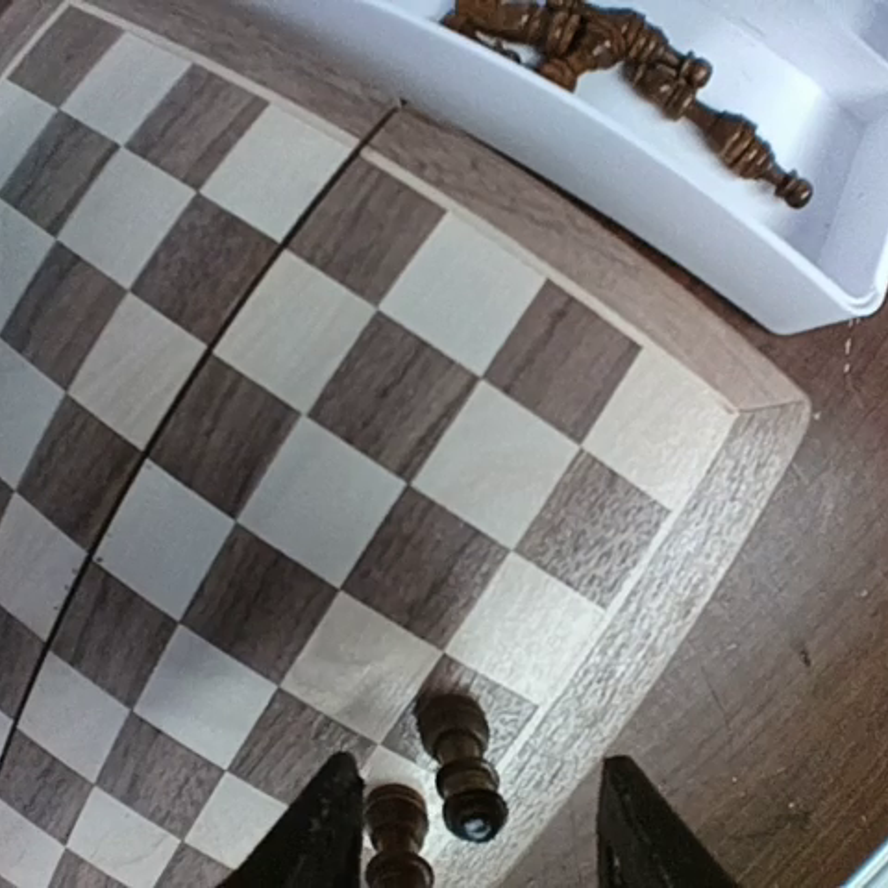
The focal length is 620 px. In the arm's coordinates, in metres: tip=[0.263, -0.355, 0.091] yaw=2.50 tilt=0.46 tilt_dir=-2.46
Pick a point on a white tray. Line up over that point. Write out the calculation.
White tray: pixel (835, 78)
Going straight down, the gripper lands at: (455, 677)
Gap right in the image ≈ 0.140 m
Gap up in the image ≈ 0.197 m
Image right, in the arm's axes = (cos(yaw), sin(yaw)) = (cos(2.50), sin(2.50)) = (-0.801, 0.598)
Image up, in the arm's axes = (-sin(yaw), cos(yaw)) = (-0.598, -0.801)
Move = gap right × image right + gap up × image up = 0.140 × (-0.801, 0.598) + 0.197 × (-0.598, -0.801) = (-0.230, -0.074) m
Target = tip + move = (0.263, -0.355) + (-0.230, -0.074) = (0.033, -0.429) m
Length of the move = √((-0.230)² + (-0.074)²) = 0.242 m
Lined up before the move (within 0.02 m)? 0.242 ≥ 0.02, so no
